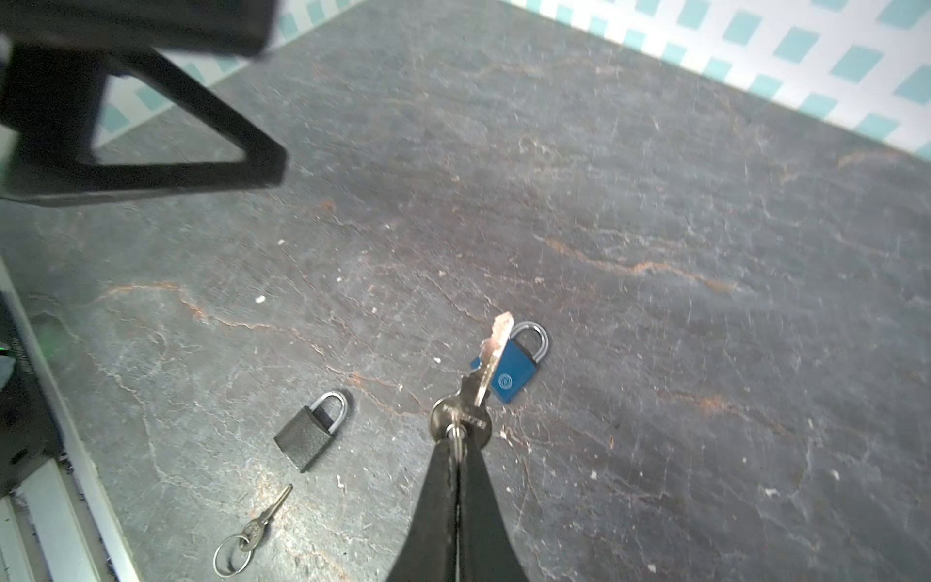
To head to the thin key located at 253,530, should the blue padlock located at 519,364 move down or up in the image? down
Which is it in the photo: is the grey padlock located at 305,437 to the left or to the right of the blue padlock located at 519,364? left
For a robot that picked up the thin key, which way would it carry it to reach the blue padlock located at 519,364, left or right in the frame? right
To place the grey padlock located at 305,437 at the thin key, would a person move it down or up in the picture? down
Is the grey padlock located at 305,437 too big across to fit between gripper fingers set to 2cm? yes
